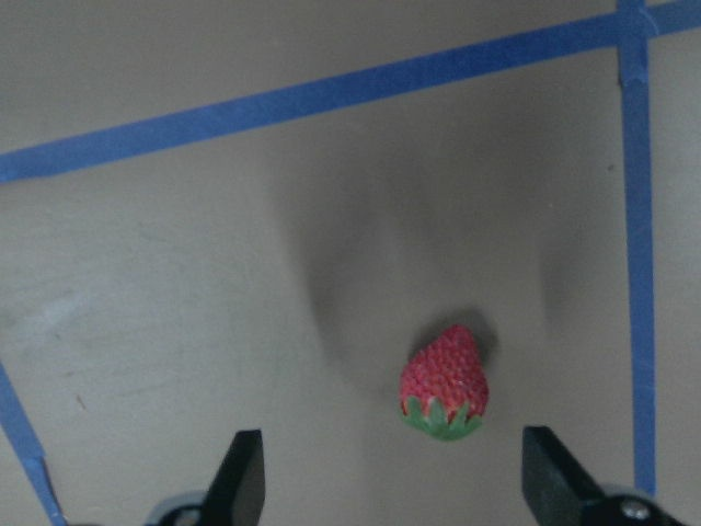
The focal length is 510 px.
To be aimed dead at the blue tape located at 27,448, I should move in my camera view down.
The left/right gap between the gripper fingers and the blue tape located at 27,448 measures 134 mm left.
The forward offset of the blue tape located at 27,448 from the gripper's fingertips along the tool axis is 26 mm.
